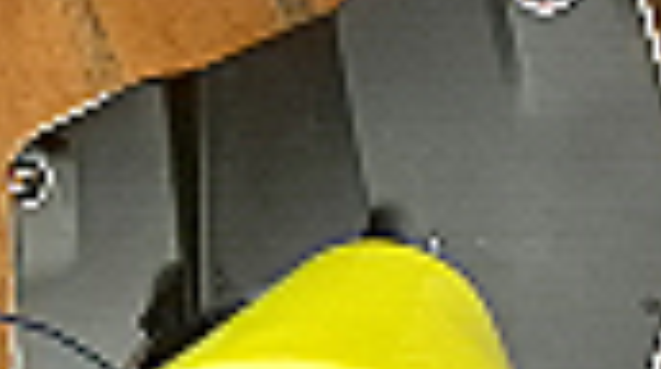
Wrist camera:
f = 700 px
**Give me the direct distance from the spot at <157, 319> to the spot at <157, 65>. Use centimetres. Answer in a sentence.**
The spot at <157, 319> and the spot at <157, 65> sit about 49.7 centimetres from each other.

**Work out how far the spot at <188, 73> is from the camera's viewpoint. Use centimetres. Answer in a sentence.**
The camera sees the spot at <188, 73> at a depth of 68.5 centimetres.

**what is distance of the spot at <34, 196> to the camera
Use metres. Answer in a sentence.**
The estimated depth of the spot at <34, 196> from the camera is 0.735 metres.

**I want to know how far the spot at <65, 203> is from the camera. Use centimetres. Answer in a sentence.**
The camera sees the spot at <65, 203> at a depth of 71.7 centimetres.

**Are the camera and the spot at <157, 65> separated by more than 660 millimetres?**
yes

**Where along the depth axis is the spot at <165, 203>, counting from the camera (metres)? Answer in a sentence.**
The spot at <165, 203> lies at roughly 0.641 metres from the camera.

